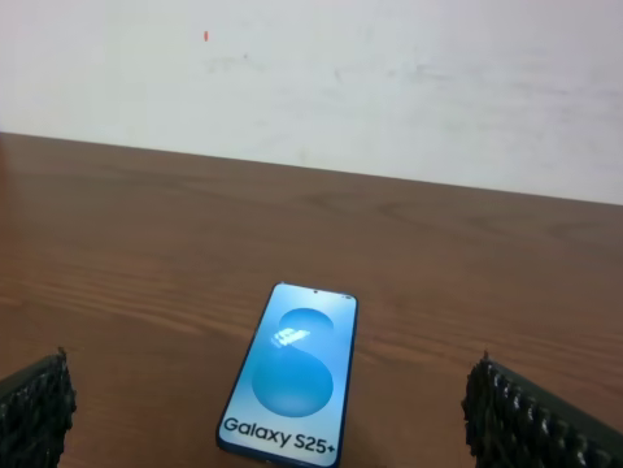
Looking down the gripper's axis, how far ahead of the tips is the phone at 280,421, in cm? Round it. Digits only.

11

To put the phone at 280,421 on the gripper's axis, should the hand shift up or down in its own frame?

down

